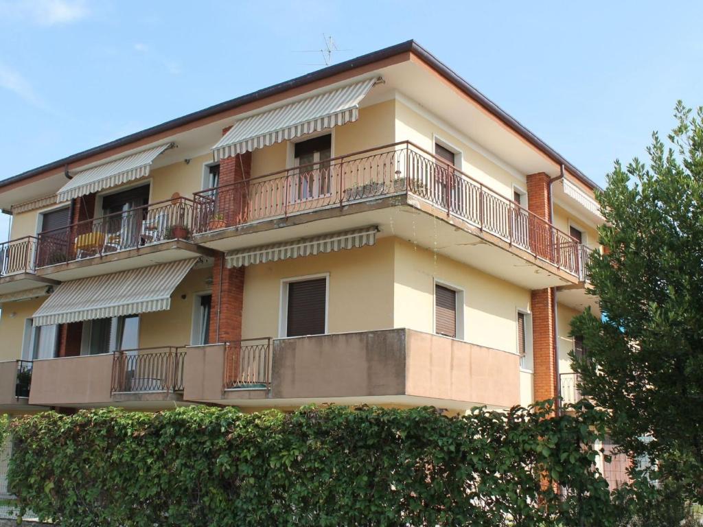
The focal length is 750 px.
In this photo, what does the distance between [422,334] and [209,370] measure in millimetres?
4845

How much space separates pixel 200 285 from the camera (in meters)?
19.0

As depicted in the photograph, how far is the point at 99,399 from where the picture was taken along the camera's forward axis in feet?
58.6

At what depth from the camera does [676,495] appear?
7836 millimetres

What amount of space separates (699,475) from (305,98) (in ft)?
37.8

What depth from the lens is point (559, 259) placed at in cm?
1941

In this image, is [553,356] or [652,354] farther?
[553,356]

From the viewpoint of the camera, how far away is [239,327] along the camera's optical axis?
17.5 m

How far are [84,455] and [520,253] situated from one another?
33.9ft

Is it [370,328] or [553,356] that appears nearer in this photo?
[370,328]

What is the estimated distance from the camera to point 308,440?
9.50 metres

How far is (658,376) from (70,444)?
8.85 metres

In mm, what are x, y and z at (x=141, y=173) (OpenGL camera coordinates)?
(-5430, 2330, -19250)

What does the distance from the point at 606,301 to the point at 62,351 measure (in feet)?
56.0

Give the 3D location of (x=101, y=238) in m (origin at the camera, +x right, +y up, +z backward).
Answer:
(-6.63, 0.67, -19.81)

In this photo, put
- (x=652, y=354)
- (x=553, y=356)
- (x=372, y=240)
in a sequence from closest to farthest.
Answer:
(x=652, y=354)
(x=372, y=240)
(x=553, y=356)

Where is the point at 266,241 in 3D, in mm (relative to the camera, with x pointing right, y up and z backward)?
(-1879, 479, -16531)

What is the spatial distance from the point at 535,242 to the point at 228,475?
36.1ft

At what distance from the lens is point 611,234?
891 centimetres

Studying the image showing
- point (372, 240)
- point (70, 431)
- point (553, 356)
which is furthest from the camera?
point (553, 356)

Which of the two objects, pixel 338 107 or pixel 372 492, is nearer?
pixel 372 492

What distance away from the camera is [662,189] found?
8.52 meters

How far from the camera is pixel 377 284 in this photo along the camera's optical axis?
15.6 meters
